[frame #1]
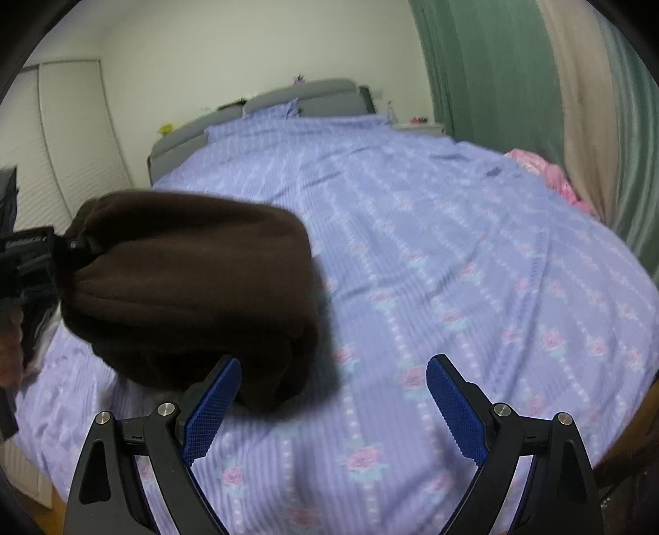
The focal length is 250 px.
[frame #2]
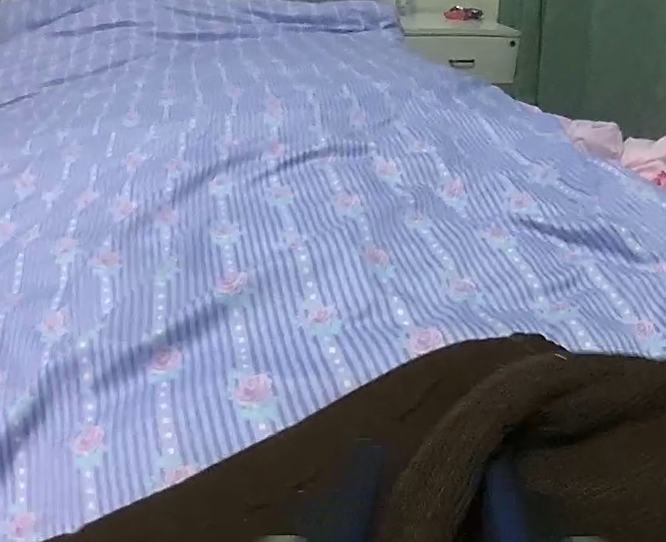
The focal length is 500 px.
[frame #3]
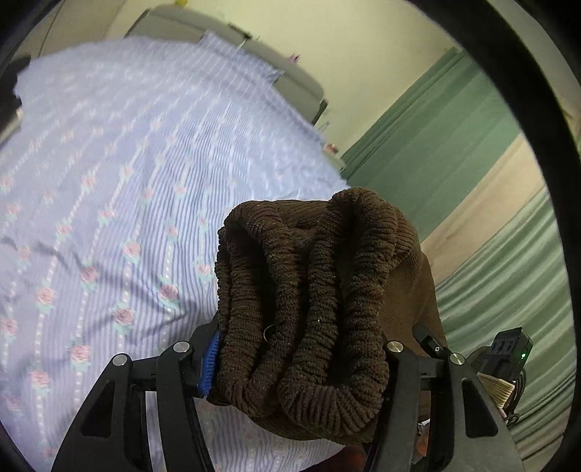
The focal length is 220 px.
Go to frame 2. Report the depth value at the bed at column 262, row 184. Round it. 46 centimeters
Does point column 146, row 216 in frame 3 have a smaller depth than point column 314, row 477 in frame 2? no
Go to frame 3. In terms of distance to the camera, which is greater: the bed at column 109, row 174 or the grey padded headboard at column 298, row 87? the grey padded headboard
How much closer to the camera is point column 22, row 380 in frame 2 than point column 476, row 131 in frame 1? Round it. 98 centimeters
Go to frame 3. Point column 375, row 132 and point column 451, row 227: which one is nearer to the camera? point column 451, row 227
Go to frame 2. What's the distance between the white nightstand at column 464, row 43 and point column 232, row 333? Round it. 173 centimeters
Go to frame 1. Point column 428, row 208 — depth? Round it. 36 centimeters
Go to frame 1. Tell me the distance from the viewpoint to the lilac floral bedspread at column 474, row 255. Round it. 26 centimeters
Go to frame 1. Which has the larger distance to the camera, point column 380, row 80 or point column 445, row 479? point column 380, row 80
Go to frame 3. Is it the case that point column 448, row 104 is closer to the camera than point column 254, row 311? no
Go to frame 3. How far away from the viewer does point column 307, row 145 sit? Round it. 112 centimeters
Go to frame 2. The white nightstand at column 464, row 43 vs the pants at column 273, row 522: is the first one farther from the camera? yes
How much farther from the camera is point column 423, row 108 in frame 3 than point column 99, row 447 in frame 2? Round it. 129 centimeters
